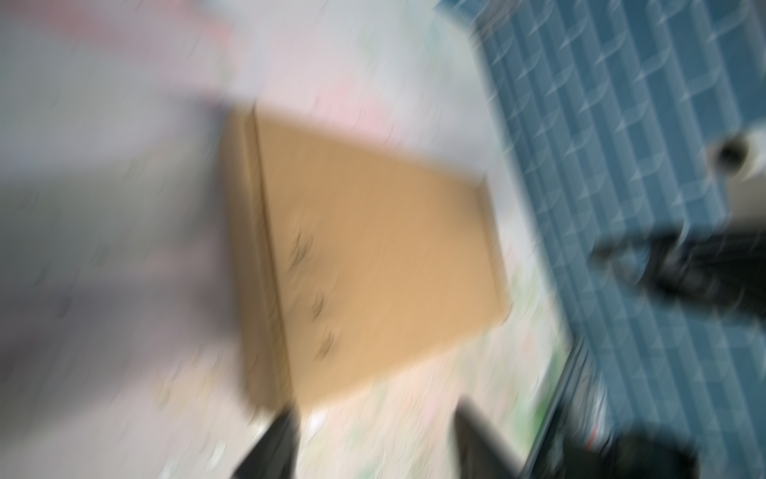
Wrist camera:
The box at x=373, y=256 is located 11.3 cm from the end effector's fingertips.
